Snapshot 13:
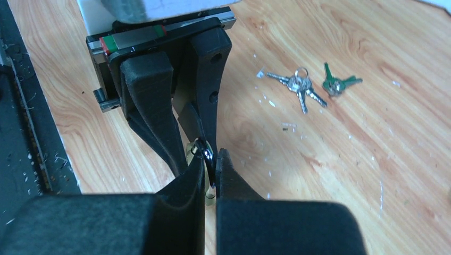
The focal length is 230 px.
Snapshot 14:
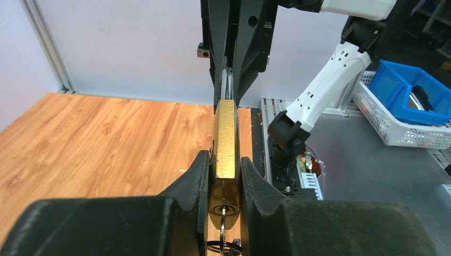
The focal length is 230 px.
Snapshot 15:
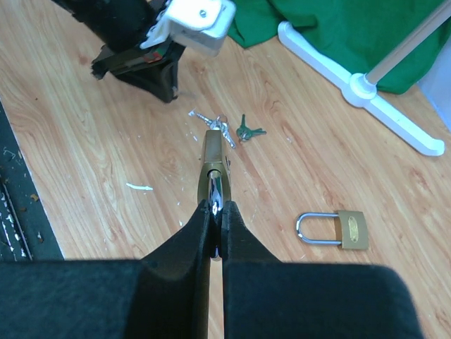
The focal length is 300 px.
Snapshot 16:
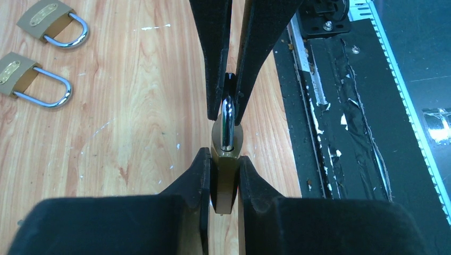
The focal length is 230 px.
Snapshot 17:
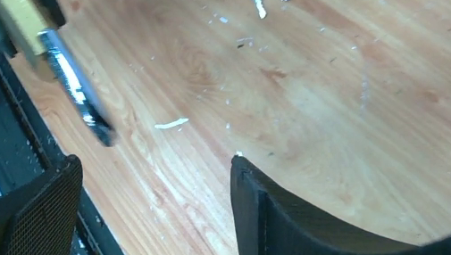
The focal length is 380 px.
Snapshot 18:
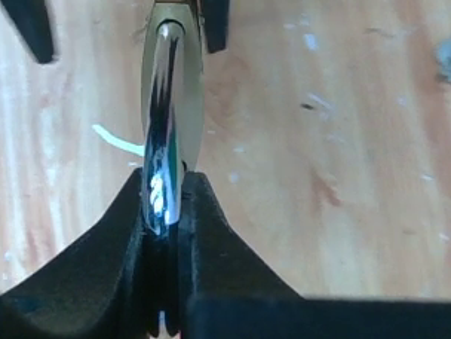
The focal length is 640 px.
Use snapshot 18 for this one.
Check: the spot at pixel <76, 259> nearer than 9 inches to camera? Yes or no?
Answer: Yes
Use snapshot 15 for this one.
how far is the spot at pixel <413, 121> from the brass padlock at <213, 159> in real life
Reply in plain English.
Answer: roughly 22.7 inches
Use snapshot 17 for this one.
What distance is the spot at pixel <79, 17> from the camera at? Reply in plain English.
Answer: I'd say 16.7 inches.
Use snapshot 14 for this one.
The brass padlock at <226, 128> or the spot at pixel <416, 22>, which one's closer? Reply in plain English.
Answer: Going with the brass padlock at <226, 128>.
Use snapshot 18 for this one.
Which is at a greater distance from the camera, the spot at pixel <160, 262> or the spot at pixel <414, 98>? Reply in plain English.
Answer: The spot at pixel <414, 98> is more distant.
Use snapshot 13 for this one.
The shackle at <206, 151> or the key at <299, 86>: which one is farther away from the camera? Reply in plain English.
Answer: The key, by depth.
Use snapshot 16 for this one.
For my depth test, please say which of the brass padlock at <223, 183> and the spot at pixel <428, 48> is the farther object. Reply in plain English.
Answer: The spot at pixel <428, 48>, it's more distant.
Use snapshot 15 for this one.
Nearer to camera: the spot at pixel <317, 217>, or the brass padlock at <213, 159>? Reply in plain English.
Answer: The closer one is the brass padlock at <213, 159>.
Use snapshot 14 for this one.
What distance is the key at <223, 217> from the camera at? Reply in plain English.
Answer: Around 4.6 inches.
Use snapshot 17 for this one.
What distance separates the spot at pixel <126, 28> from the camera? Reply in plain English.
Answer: Its depth is about 15.5 inches.
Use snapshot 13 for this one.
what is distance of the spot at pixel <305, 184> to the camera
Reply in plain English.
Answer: 8.2 inches.
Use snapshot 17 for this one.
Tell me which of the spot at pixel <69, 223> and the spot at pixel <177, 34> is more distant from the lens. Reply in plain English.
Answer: I'd go with the spot at pixel <177, 34>.
